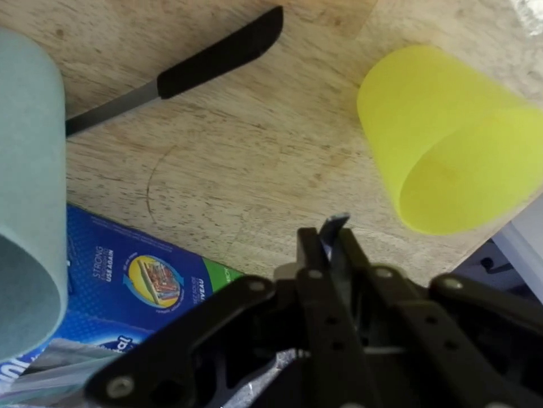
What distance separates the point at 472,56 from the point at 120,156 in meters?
0.213

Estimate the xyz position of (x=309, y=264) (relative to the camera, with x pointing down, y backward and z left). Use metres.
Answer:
(0.020, -0.138, -0.012)

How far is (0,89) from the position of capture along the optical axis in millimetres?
143

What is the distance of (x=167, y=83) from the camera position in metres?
0.205

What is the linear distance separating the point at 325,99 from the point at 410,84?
2.19 inches

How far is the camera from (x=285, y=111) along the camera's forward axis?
246 millimetres

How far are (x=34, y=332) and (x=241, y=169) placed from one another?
16.0 centimetres

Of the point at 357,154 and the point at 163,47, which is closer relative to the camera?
the point at 163,47

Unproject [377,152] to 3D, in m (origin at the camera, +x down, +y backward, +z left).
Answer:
(-0.026, -0.215, -0.054)

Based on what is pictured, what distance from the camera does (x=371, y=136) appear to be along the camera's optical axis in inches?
8.85

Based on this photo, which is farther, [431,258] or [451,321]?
[431,258]

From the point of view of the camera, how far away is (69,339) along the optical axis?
0.222 m

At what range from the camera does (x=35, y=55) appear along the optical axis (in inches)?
7.14

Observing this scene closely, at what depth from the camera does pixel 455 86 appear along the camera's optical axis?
0.188 meters

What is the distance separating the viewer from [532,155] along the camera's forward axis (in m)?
0.201

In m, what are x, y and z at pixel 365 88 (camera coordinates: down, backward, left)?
(-0.064, -0.234, -0.052)

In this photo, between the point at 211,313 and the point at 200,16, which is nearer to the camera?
the point at 211,313

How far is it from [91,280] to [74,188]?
6.0cm

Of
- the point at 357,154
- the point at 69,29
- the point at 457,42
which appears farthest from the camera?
the point at 357,154

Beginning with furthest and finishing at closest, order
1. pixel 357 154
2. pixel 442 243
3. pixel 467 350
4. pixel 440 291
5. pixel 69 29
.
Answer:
pixel 442 243 > pixel 357 154 > pixel 69 29 > pixel 440 291 > pixel 467 350

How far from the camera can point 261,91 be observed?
0.233 meters

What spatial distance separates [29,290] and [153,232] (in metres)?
0.147

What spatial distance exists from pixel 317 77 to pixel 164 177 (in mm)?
111
